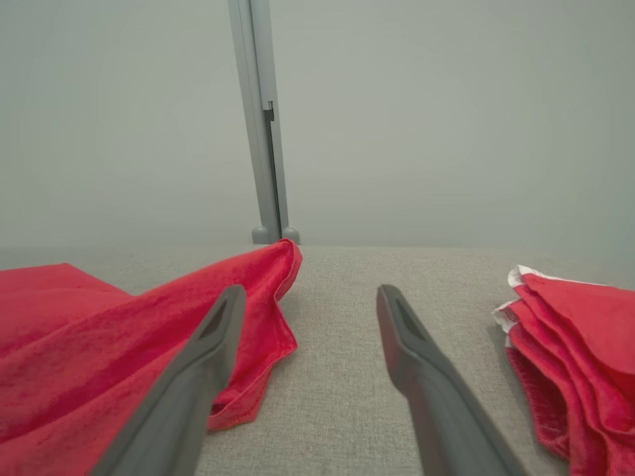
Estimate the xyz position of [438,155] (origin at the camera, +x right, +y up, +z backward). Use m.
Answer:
(0.231, 0.156, -0.647)

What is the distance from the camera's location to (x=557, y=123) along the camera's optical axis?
0.599m

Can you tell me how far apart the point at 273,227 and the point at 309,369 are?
0.560 meters

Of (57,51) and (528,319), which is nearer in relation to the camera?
(528,319)

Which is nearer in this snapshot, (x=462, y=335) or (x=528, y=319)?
(x=528, y=319)

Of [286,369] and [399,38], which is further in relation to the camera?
[399,38]

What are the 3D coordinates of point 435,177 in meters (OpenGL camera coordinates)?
(0.232, 0.119, -0.668)

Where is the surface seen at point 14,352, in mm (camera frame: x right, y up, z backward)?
(-171, -64, -167)

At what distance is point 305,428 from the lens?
19.2 centimetres

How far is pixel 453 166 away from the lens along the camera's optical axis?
0.654 meters

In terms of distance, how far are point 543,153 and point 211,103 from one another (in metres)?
0.634

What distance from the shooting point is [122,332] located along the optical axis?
0.182 metres

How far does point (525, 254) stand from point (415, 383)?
398 millimetres

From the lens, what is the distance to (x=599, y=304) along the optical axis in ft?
0.769

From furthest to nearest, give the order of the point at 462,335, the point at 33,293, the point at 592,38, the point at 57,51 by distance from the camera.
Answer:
the point at 57,51 > the point at 592,38 > the point at 462,335 > the point at 33,293

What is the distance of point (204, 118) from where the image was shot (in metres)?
0.660

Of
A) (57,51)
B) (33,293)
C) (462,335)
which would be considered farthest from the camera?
(57,51)

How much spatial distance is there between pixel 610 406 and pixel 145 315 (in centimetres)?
26.0

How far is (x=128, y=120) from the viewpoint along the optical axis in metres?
0.674

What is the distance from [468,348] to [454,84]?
19.71 inches

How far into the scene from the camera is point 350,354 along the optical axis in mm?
246

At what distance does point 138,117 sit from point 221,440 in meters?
0.684

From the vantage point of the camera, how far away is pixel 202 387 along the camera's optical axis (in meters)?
0.069
